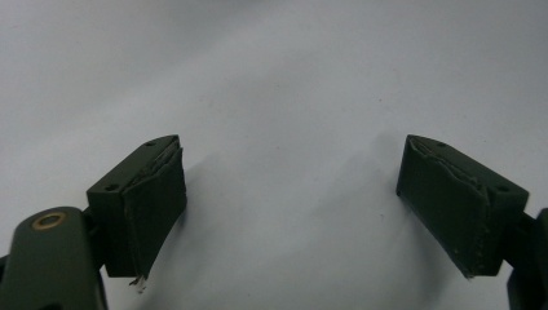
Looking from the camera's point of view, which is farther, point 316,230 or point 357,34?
point 357,34

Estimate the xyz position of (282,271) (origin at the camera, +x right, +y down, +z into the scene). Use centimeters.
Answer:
(0.3, 3.8, 9.2)

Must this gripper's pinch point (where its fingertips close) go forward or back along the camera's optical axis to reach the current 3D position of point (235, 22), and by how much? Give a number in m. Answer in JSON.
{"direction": "forward", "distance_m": 0.032}

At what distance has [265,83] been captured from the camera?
12.7cm

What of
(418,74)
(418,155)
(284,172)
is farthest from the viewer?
(418,74)

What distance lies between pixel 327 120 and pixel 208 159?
51mm

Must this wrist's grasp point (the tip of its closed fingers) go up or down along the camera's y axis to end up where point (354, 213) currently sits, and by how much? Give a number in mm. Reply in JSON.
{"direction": "down", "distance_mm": 19}

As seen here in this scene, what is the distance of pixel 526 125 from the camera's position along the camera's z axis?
0.116 metres

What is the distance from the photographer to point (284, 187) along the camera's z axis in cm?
10.5

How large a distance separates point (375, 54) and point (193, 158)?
0.097 meters

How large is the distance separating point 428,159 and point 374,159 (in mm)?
35

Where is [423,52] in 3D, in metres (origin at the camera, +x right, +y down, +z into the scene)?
(0.072, -0.050, 0.135)

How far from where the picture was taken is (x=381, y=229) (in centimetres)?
9.8

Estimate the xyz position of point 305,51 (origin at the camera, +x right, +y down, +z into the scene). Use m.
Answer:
(0.015, -0.050, 0.135)

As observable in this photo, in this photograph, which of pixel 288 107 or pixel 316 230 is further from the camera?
pixel 288 107

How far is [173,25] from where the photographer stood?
0.143 m

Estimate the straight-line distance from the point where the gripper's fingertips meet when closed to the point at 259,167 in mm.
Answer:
16

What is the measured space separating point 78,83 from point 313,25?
11.6 centimetres

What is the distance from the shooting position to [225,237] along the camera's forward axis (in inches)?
3.82

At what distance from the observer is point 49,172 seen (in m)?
0.108

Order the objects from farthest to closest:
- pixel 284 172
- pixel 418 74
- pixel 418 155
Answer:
pixel 418 74 → pixel 284 172 → pixel 418 155

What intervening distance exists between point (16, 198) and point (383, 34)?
0.173m

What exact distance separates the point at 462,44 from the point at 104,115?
0.559ft

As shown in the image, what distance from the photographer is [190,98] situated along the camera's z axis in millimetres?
123

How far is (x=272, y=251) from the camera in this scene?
9.5 centimetres

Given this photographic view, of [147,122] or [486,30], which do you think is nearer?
[147,122]

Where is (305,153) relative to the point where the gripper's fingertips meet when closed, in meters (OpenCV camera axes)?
(0.003, -0.003, 0.000)
